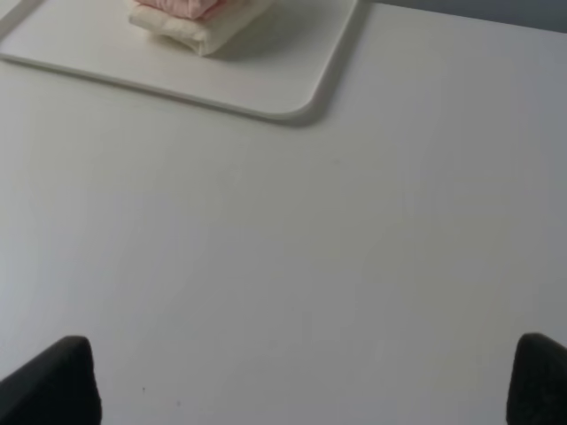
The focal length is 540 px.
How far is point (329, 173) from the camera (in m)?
0.48
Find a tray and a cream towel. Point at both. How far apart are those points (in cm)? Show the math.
Tray: pixel (266, 81), depth ≈ 54.8 cm
Cream towel: pixel (207, 26), depth ≈ 54.5 cm
Difference in the image plane ≈ 7.9 cm
Depth difference = 54.8 - 54.5 = 0.3 cm
Distance = sqrt(difference in the image plane^2 + depth difference^2) = sqrt(7.9^2 + 0.3^2) = 7.9 cm
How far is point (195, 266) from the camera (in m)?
0.42
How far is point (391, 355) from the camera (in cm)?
38.1
